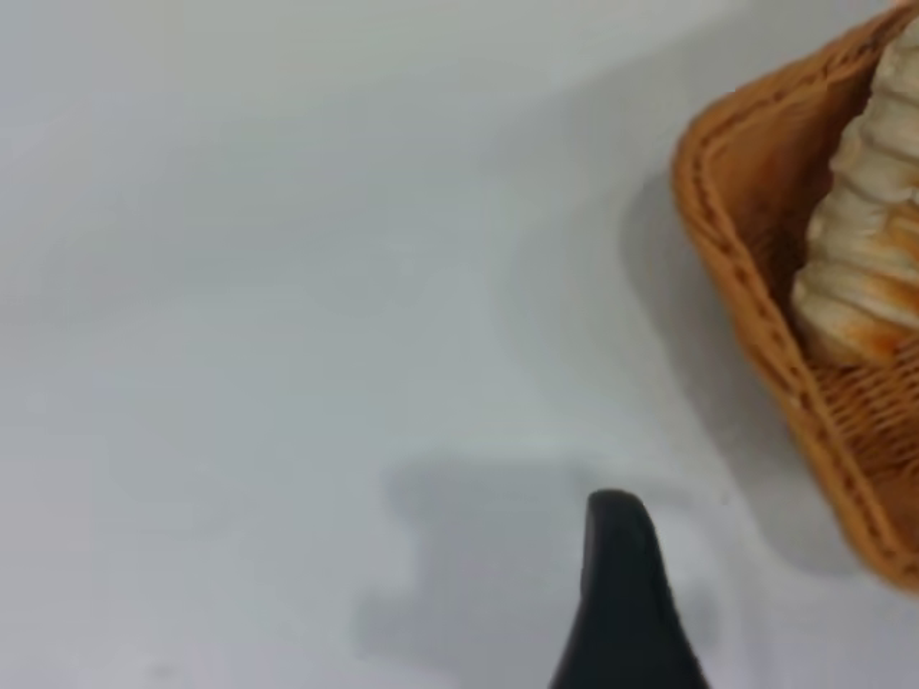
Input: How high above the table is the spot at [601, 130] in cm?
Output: 0
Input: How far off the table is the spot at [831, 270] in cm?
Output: 7
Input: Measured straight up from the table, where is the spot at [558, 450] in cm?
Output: 0
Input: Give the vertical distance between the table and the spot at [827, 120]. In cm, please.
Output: 7
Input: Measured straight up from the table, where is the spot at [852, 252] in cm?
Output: 7
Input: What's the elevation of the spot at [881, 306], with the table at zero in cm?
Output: 6
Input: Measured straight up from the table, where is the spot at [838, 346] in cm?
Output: 5
